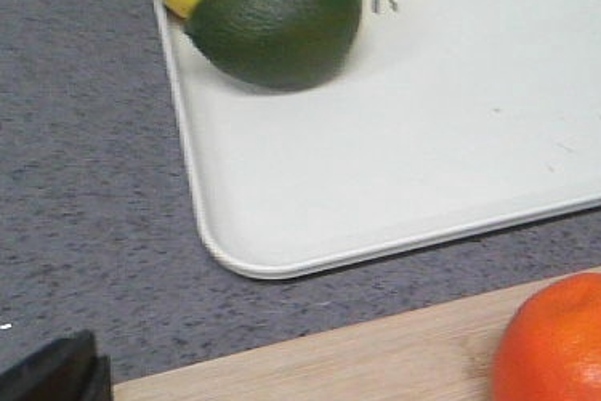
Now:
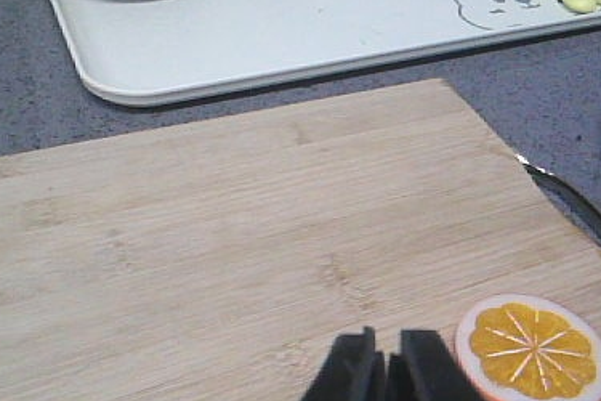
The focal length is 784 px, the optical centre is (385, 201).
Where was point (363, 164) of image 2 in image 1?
out of view
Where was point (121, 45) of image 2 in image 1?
[252, 168]
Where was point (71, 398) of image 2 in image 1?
out of view
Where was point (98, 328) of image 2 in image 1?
out of view
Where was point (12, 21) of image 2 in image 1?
[129, 122]
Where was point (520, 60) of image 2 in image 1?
out of view
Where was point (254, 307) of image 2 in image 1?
out of view
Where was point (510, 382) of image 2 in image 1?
out of view
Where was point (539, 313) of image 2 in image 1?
out of view
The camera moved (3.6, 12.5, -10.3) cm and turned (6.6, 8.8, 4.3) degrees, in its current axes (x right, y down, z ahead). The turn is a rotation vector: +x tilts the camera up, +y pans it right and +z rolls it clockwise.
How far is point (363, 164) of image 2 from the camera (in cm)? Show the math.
Match in image 1: out of view, so can't triangulate
Depth by eye ≈ 37.9 cm
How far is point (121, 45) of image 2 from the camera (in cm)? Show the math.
Match in image 1: (252, 168)
Lens distortion: small
With the camera's turn undone = (252, 168) rotated by (-6.6, -8.8, -4.3) degrees = (124, 274)
Disparity in y = 274 − 45 = 229 px
Pixels from centre = 274 − 201 = 73 px
Depth = (focal length × move down − pixels from centre × move ahead) / disparity = (784 × 12.5 − 73 × (-10.3)) / 229 = (9800 − (-751.9)) / 229 = 10551.9 / 229 = 46.1 cm
